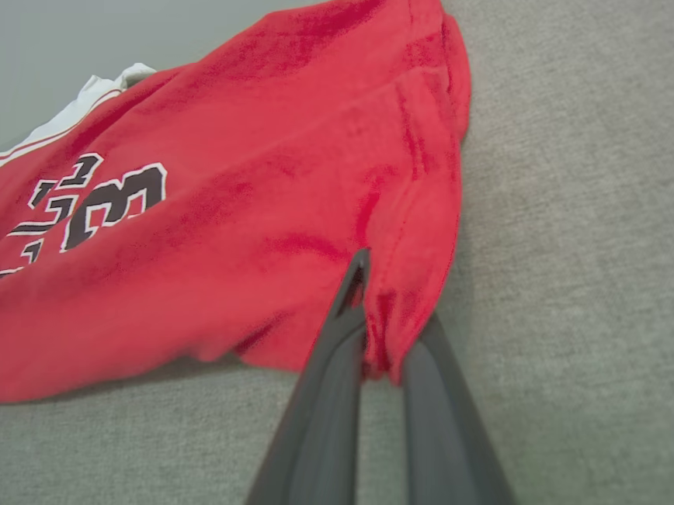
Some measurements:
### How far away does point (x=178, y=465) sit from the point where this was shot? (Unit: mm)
Close to 131 mm.

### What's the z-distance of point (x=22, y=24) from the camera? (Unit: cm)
Its depth is about 65.9 cm.

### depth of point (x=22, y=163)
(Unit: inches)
12.2 in.

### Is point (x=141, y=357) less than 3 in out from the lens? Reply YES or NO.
NO

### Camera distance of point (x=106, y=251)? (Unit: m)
It's 0.169 m away.

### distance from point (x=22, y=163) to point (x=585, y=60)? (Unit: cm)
37.9 cm or so.

